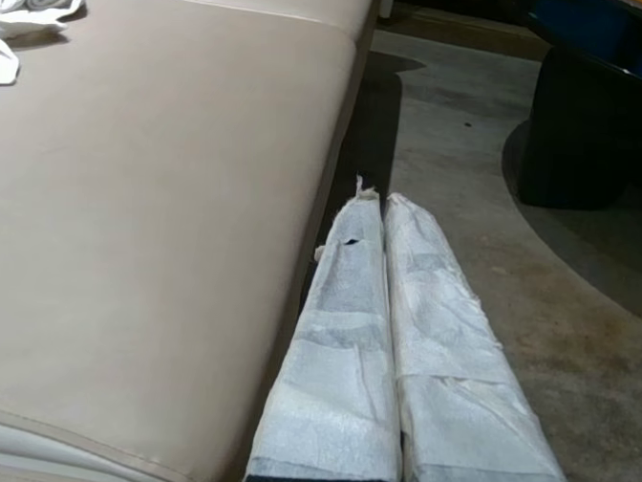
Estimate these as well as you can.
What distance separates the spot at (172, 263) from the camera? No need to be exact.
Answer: Depth: 46 cm.
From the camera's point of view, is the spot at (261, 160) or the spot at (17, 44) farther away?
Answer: The spot at (17, 44) is the farther one.
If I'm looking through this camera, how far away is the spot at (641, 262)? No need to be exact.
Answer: About 130 cm.
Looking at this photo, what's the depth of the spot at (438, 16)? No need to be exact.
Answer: Maybe 237 cm.
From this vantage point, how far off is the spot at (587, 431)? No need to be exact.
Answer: Maybe 94 cm.
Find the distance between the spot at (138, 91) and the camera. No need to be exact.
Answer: That's 65 cm.
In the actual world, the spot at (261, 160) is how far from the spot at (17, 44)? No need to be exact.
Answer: 34 cm or so.
